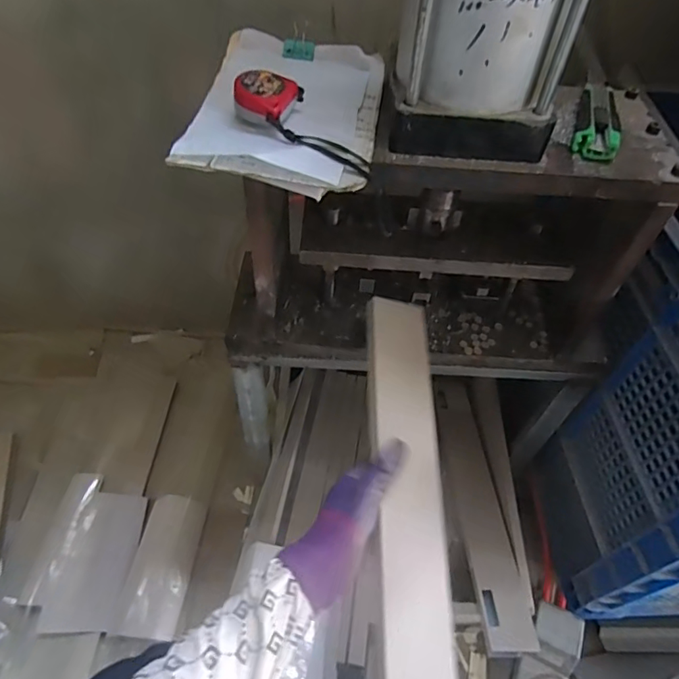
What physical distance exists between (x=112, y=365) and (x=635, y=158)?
1.08 metres

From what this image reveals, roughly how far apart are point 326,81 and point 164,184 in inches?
21.72

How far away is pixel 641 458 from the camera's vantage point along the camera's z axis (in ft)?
2.20

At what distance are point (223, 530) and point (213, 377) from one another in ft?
1.04

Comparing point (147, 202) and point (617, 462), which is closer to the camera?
point (617, 462)

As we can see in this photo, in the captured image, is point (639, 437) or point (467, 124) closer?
point (467, 124)

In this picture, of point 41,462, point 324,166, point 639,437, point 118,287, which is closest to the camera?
point 324,166

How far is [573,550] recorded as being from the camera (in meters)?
0.83

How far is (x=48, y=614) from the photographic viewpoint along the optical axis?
832 millimetres

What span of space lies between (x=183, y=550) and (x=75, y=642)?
0.20 meters

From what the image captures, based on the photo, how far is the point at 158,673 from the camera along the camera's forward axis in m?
0.35

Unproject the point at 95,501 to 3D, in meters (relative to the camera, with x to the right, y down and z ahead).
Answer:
(-0.451, 0.299, 0.946)

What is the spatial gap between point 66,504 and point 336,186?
82.9cm

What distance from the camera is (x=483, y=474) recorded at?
946mm

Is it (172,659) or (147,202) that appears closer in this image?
(172,659)

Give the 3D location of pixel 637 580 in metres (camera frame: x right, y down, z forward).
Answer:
(0.397, 0.322, 0.682)

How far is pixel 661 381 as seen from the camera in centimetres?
63.6

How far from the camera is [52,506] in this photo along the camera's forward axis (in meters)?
0.94

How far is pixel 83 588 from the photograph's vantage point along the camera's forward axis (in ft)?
2.84

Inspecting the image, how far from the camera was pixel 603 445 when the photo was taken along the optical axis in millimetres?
751

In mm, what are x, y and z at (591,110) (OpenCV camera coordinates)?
(243, -221, 494)

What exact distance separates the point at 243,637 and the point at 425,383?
306mm

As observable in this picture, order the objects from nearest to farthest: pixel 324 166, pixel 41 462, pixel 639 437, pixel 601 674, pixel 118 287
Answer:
pixel 324 166
pixel 639 437
pixel 601 674
pixel 41 462
pixel 118 287
